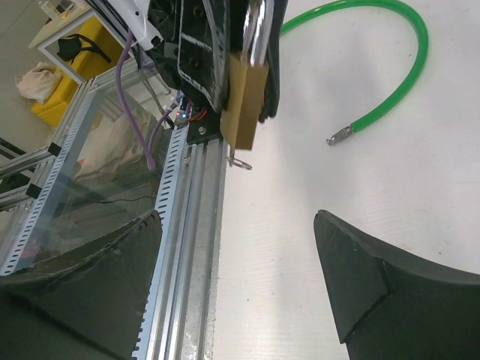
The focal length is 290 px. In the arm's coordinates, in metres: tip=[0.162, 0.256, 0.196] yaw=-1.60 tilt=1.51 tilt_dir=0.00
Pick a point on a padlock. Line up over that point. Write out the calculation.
Padlock: at (249, 67)
Spot straight below the gripper: (322, 297)
Gap right in the image ~ 0.032 m (measured parallel to the ground, though from here the point appears left of the landing spot)
Gap up in the image ~ 0.038 m
Image right, in the arm's axes = (cos(yaw), sin(yaw)) = (cos(-1.60), sin(-1.60)) = (-0.029, -1.000)
Image up, in the arm's axes = (-sin(yaw), cos(yaw)) = (1.000, -0.029)
Move = gap right * image right + gap up * image up = 0.032 * (-0.029, -1.000) + 0.038 * (1.000, -0.029) = (0.037, -0.033) m
New position = tip + move = (0.162, 0.256) + (0.037, -0.033) = (0.199, 0.223) m
Length of the move = sqrt(0.037**2 + (-0.033)**2) = 0.050 m
Lined up before moving (within 0.02 m)? 0.050 >= 0.02, so no
